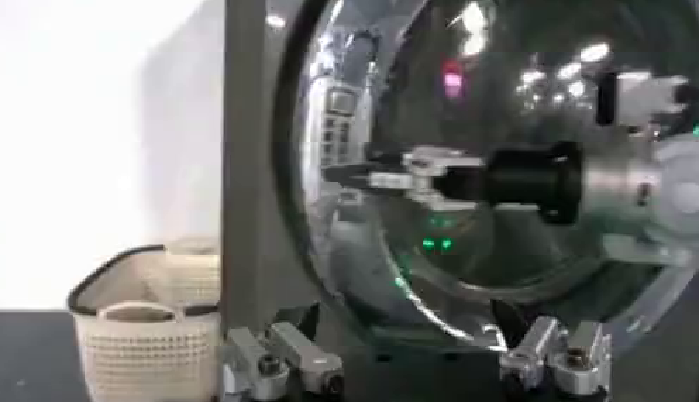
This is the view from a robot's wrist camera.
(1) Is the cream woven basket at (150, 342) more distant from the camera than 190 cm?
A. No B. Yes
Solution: A. No
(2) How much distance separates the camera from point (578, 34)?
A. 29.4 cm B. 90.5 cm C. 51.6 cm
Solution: C. 51.6 cm
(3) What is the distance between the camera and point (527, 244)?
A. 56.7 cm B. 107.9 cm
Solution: A. 56.7 cm
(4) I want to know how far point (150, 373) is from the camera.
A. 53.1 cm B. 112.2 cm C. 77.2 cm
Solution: C. 77.2 cm
